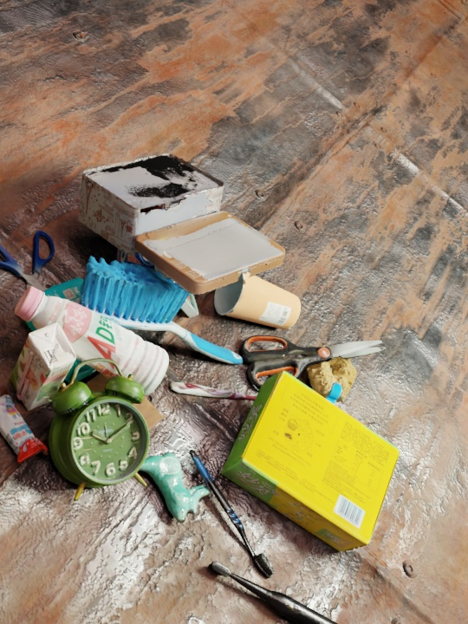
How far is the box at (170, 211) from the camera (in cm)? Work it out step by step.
Edge pixels: (87, 169), (262, 272)
Real size ≈ 28.1 cm
Apparent size = √((262 - 87)² + (272 - 169)²) = 203 px
Focal length ≈ 800 px
Distance = focal length · real size / apparent size = 800 · 28.1 / 203 = 110.7 cm
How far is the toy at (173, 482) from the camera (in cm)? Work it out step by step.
Edge pixels: (147, 457), (196, 510)
Real size ≈ 9.2 cm
Apparent size = √((196 - 147)² + (510 - 457)²) = 72 px
Distance = focal length · real size / apparent size = 800 · 9.2 / 72 = 102.2 cm
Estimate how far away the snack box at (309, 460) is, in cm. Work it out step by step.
Edge pixels: (246, 415), (382, 505)
Real size ≈ 22.3 cm
Apparent size = √((382 - 246)² + (505 - 415)²) = 163 px
Distance = focal length · real size / apparent size = 800 · 22.3 / 163 = 109.4 cm
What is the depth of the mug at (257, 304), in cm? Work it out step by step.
Edge pixels: (214, 292), (300, 312)
Real size ≈ 13.9 cm
Apparent size = √((300 - 214)² + (312 - 292)²) = 88 px
Distance = focal length · real size / apparent size = 800 · 13.9 / 88 = 126.4 cm
